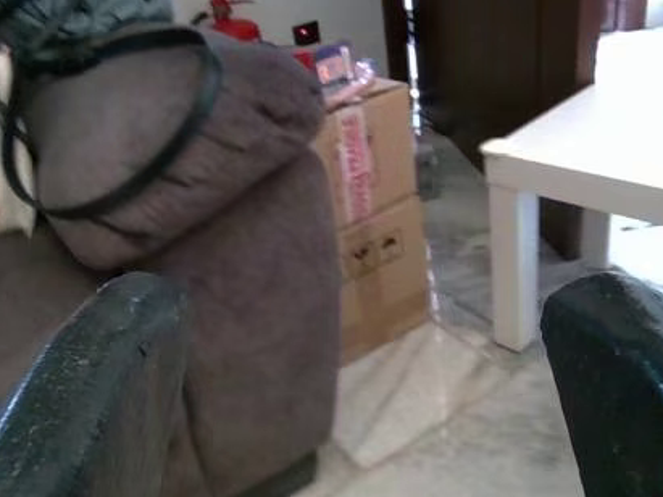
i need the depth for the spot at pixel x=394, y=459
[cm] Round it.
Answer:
approx. 92 cm
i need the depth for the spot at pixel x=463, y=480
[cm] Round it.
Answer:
approx. 88 cm
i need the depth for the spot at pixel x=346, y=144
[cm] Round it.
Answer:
approx. 95 cm
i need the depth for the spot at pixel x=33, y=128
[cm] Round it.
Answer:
approx. 70 cm
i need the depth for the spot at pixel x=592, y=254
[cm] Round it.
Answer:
approx. 123 cm
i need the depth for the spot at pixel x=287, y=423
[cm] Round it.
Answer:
approx. 80 cm
